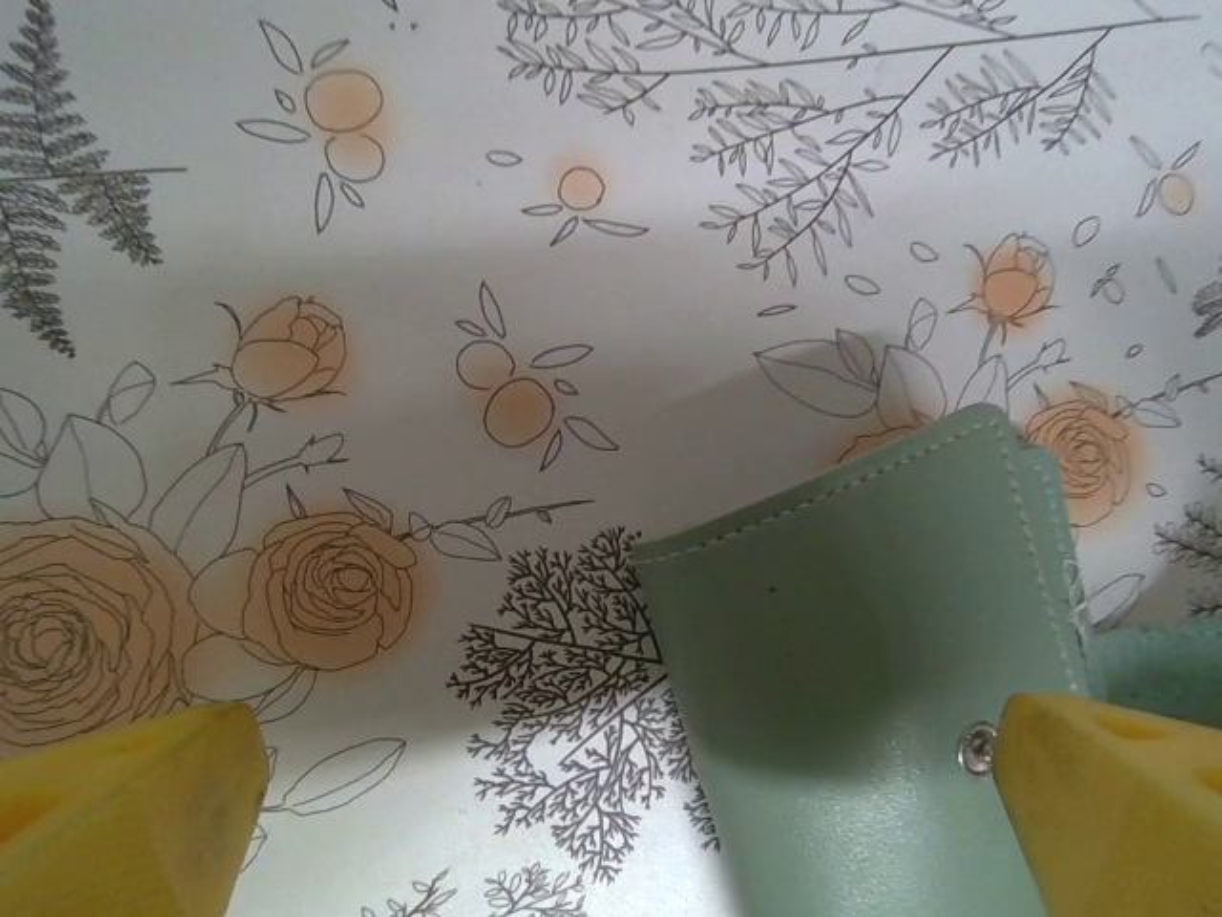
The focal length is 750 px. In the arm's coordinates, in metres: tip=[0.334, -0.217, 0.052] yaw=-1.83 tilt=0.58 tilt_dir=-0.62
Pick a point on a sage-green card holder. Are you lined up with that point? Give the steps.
Sage-green card holder: pixel (860, 616)
Spot straight below the gripper: (583, 675)
Offset right in the picture ≈ 0.039 m
Offset up in the picture ≈ 0.011 m
Picture right, in the arm's axes = (cos(yaw), sin(yaw)) = (cos(-1.83), sin(-1.83)) = (-0.256, -0.967)
Picture up, in the arm's axes = (-sin(yaw), cos(yaw)) = (0.967, -0.256)
Move = offset right × picture right + offset up × picture up = 0.039 × (-0.256, -0.967) + 0.011 × (0.967, -0.256) = (0.001, -0.041) m
Target = tip + move = (0.334, -0.217) + (0.001, -0.041) = (0.335, -0.258) m
Length of the move = √(0.001² + (-0.041)²) = 0.041 m
Lined up (within 0.02 m)? 0.041 ≥ 0.02, so no
